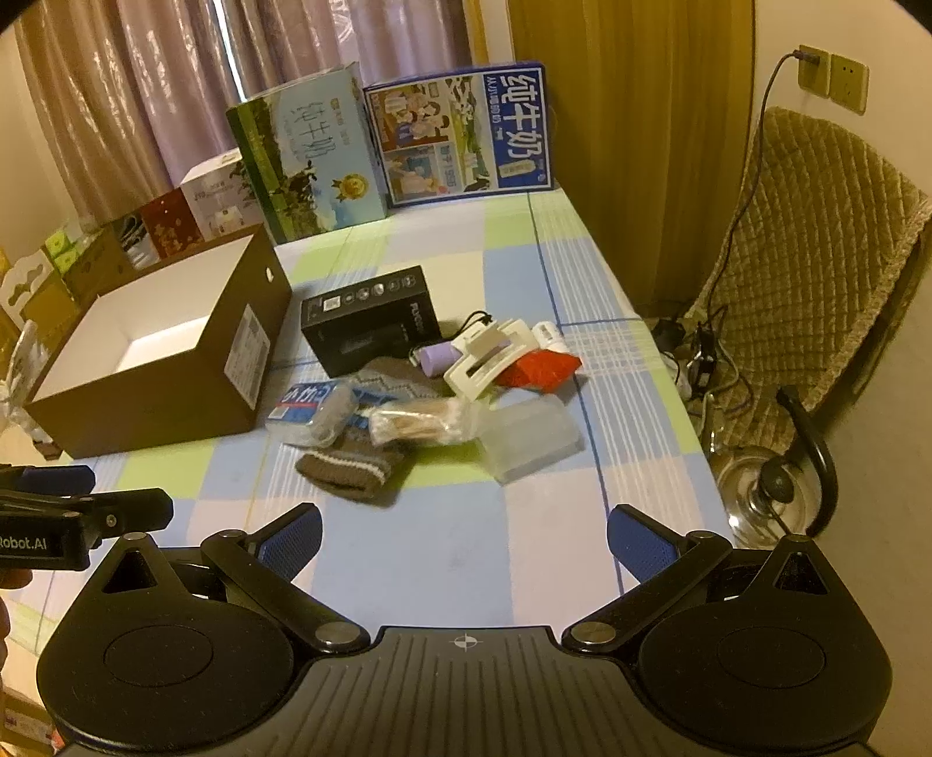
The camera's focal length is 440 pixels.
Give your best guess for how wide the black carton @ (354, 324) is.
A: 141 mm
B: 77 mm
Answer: B: 77 mm
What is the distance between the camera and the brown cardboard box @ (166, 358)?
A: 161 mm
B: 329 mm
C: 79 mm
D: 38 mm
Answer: B: 329 mm
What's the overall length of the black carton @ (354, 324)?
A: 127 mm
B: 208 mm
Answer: A: 127 mm
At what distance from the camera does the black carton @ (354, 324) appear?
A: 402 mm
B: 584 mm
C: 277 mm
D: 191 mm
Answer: A: 402 mm
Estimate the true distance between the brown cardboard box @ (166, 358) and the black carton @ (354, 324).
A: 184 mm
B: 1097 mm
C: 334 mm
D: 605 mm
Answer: A: 184 mm
